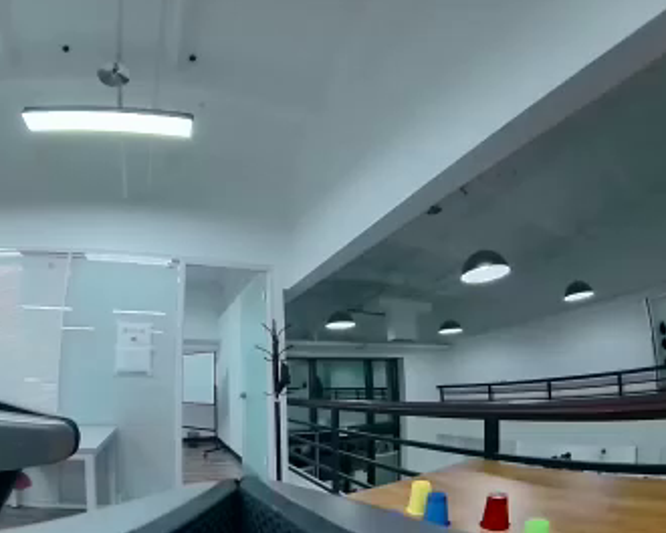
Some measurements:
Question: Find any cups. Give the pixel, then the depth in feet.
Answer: <493, 509>, 1.8 feet

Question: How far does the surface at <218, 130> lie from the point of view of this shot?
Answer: roughly 9.4 feet

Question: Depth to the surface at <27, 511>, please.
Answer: roughly 3.6 feet

